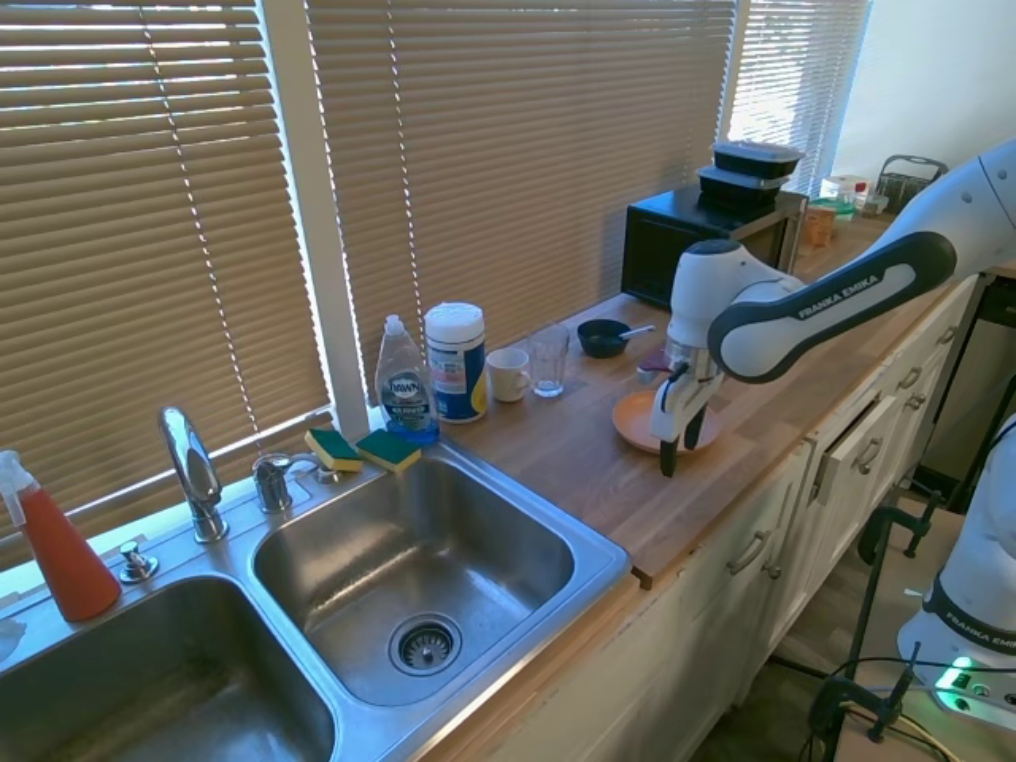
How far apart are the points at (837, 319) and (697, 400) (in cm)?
27.0
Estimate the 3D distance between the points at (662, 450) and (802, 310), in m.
0.32
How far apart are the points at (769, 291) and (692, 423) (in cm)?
29.6
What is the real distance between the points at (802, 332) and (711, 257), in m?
0.15
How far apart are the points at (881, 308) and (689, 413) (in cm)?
30.4
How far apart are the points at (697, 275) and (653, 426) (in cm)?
21.2
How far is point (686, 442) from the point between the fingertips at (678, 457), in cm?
4.0
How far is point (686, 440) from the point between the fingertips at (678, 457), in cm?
4.1
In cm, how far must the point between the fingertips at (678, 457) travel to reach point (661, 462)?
5.5
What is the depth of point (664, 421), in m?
0.86
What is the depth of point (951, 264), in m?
0.62
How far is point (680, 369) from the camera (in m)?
0.86
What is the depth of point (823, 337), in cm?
69.1
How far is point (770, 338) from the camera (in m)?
0.71
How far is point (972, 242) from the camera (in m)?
0.62
